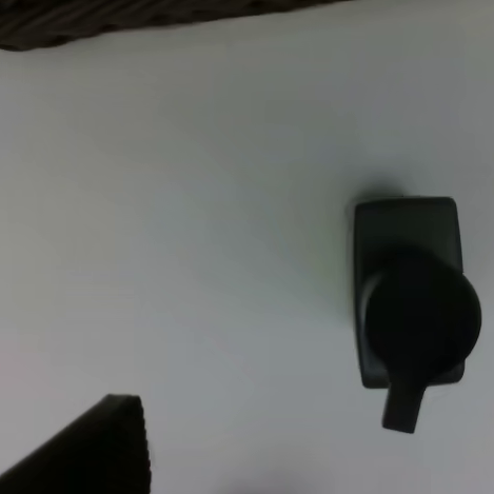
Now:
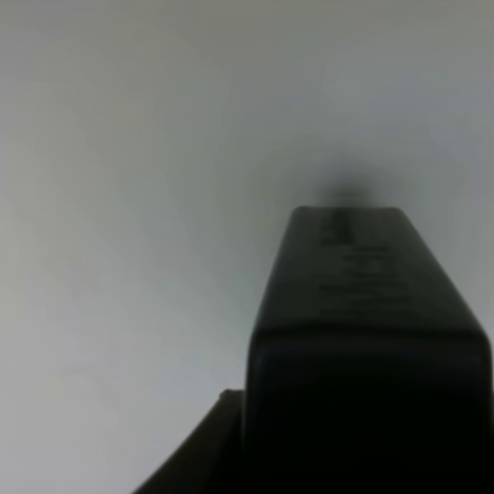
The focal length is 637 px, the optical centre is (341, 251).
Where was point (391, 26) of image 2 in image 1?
[386, 88]
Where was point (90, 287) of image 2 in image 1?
[212, 274]
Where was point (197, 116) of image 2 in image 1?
[273, 157]
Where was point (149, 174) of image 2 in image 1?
[245, 196]
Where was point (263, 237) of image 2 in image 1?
[320, 230]
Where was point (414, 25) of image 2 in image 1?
[401, 86]
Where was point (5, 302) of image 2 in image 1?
[159, 290]
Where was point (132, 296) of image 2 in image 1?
[239, 278]
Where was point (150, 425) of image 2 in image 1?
[256, 368]
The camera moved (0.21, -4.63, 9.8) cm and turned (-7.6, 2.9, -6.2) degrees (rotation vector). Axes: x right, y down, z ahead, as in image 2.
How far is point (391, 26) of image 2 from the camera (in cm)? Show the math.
In image 1: (386, 88)
Lens distortion: small
With the camera's turn undone = (386, 88) rotated by (7.6, -2.9, 6.2) degrees = (378, -1)
Parallax in y = -1 - 26 = -27 px
Pixels from centre = -1 - 251 = -252 px
Depth = (focal length · move down - pixels from centre · move ahead) / parallax = (637 · (-4.63) - (-252) · 9.8) / (-27) = (-2949.31 - (-2469.6)) / (-27) = -479.71 / (-27) = 17.8 cm
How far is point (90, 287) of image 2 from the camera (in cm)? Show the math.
In image 1: (212, 274)
Lens distortion: small
With the camera's turn undone = (212, 274) rotated by (7.6, -2.9, 6.2) degrees = (180, 173)
Parallax in y = 173 - 287 = -114 px
Pixels from centre = 173 - 251 = -78 px
Depth = (focal length · move down - pixels from centre · move ahead) / parallax = (637 · (-4.63) - (-78) · 9.8) / (-114) = (-2949.31 - (-764.4)) / (-114) = -2184.91 / (-114) = 19.2 cm
